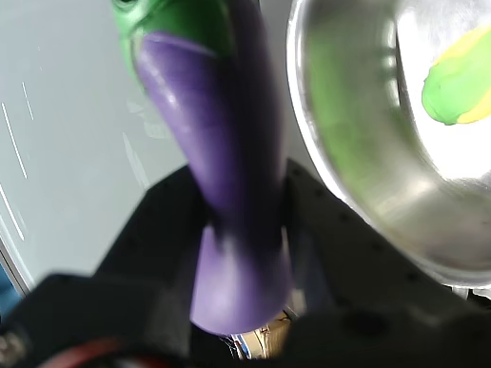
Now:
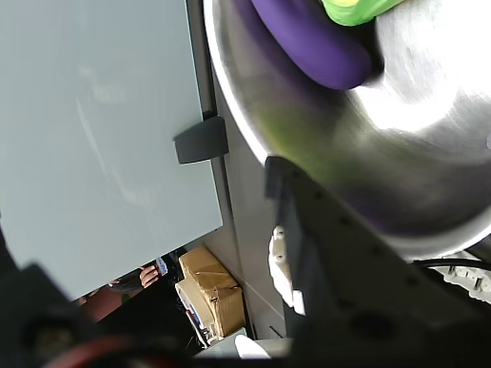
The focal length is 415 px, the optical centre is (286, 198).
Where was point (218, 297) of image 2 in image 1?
[268, 328]
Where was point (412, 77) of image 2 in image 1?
[470, 125]
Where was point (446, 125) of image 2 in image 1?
out of view
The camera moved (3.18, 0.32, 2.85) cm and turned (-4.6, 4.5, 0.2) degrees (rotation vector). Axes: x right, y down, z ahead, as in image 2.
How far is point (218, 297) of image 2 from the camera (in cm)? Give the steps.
Same point in image 1: (268, 328)
Lens distortion: too large to triangulate
Depth: about 72.5 cm
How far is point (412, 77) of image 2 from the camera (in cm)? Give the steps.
Same point in image 1: (470, 125)
Lens distortion: too large to triangulate
Depth: about 26.0 cm
